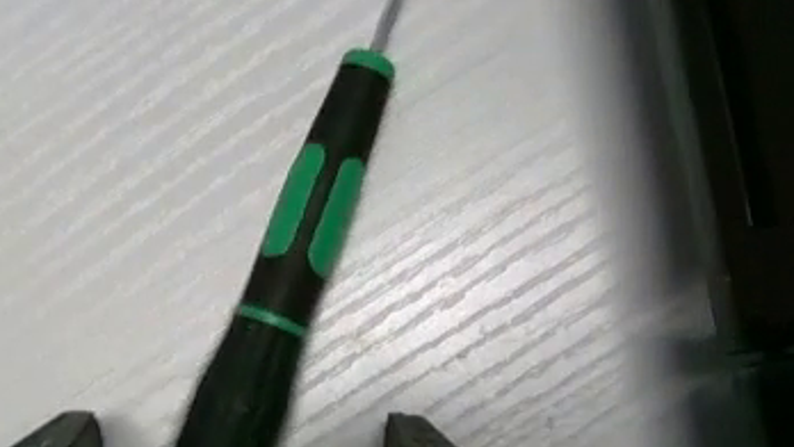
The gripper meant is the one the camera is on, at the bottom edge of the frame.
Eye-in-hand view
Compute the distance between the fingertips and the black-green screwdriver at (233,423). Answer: Around 0.4 cm.
